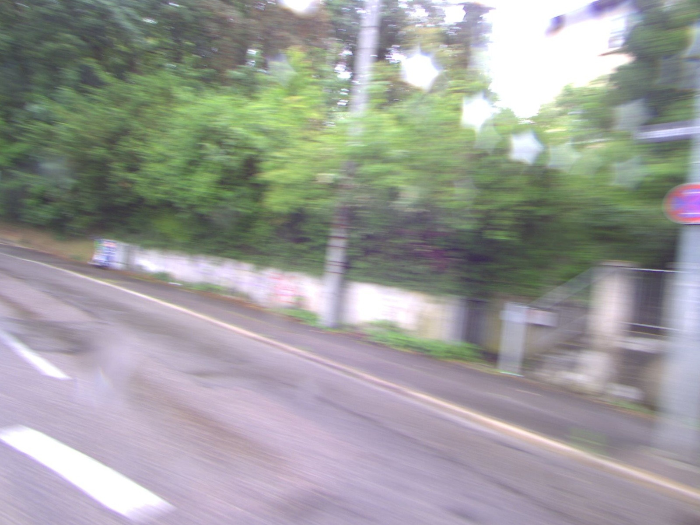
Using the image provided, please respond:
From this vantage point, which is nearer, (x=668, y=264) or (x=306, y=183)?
(x=668, y=264)

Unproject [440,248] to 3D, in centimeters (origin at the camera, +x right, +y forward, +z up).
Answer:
(177, 833, 26)

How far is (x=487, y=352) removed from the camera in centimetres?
885

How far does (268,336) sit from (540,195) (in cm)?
554

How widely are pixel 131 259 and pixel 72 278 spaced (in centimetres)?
381

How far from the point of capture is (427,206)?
8.39 metres

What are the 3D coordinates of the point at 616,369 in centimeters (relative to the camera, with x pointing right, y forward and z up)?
(392, 612, -152)

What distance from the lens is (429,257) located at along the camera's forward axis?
27.9 feet

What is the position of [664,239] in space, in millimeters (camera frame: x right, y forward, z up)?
(6462, 8557, 466)

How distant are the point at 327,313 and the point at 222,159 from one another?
18.7 feet

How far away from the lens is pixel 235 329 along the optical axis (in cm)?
866

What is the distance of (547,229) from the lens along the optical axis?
8274 millimetres

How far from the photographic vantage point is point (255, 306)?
12.2m

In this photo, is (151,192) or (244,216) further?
(151,192)

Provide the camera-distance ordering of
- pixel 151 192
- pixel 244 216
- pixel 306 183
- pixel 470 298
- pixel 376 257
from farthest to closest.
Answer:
pixel 151 192 → pixel 244 216 → pixel 306 183 → pixel 376 257 → pixel 470 298

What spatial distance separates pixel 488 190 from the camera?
8.73 meters

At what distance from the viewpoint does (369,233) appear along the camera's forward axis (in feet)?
31.3

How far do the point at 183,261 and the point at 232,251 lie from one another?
3.05 meters

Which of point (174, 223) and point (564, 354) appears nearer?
point (564, 354)

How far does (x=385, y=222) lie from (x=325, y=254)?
3283 millimetres

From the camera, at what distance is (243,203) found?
12.6 metres

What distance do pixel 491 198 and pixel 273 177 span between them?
524cm

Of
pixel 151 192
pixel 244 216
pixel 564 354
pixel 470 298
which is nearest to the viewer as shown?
pixel 564 354
